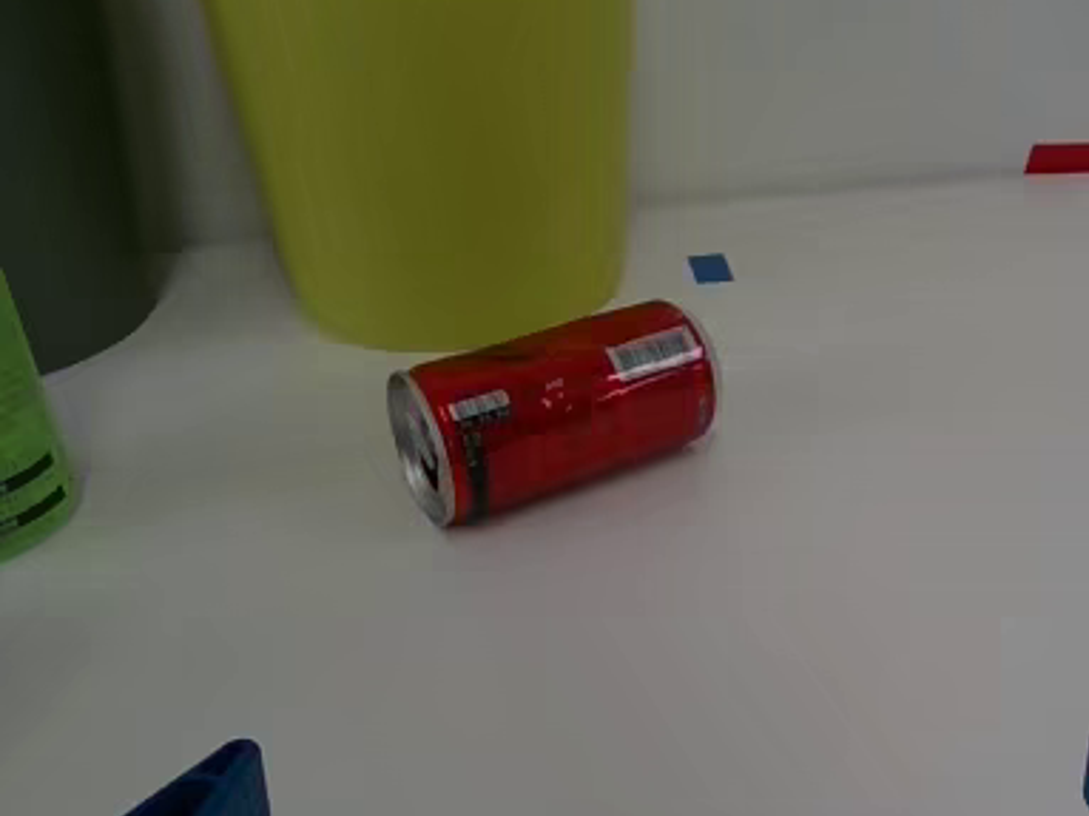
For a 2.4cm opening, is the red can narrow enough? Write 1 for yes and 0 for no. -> 0
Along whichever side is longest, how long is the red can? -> About 11.1cm.
